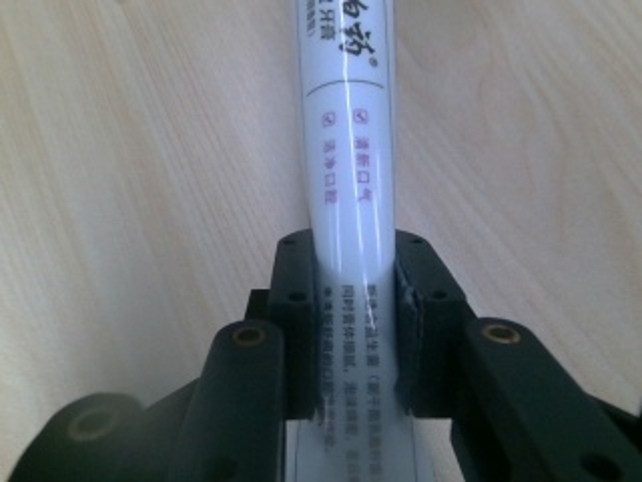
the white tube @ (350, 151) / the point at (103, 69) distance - 0.115 m.
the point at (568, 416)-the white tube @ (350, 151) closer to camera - The point at (568, 416).
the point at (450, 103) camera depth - 0.141 m.
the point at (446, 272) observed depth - 0.081 m.
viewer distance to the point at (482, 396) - 0.063 m.
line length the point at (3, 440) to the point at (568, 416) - 0.138 m.
